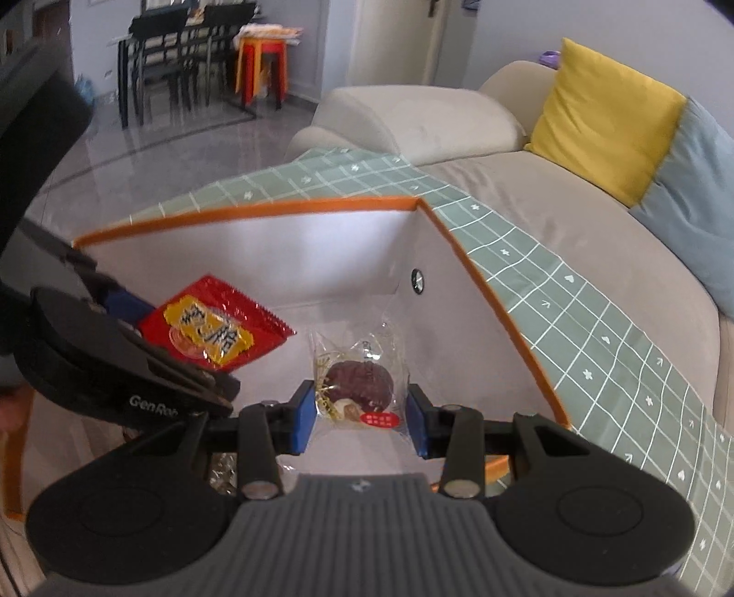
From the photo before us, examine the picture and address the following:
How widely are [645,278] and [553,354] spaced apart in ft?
1.088

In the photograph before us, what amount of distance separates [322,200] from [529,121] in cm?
95.6

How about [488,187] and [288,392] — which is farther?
[488,187]

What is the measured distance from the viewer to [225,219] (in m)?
0.236

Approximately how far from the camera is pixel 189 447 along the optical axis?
0.222ft

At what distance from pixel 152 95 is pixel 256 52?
155.2cm

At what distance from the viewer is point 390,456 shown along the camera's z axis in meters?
0.242

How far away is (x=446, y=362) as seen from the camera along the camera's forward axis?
26.6cm

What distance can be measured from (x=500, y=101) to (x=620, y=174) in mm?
479

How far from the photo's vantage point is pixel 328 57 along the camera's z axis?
172.2 cm

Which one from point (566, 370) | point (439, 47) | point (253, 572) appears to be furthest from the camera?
point (439, 47)

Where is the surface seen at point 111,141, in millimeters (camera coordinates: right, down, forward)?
(-1728, -1155, 1689)

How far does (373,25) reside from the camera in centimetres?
169.9

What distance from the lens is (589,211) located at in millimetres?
577

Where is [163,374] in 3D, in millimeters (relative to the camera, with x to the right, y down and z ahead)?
(-72, 23, 108)

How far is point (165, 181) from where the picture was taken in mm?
1298

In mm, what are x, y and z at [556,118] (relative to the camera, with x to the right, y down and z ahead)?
(530, -523, 729)

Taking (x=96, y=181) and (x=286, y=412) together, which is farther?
(x=96, y=181)

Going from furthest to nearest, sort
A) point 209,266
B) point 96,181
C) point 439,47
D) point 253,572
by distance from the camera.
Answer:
point 439,47
point 96,181
point 209,266
point 253,572

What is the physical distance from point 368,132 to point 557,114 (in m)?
0.553

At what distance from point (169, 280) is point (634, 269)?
67.3 cm

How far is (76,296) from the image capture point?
0.341 ft
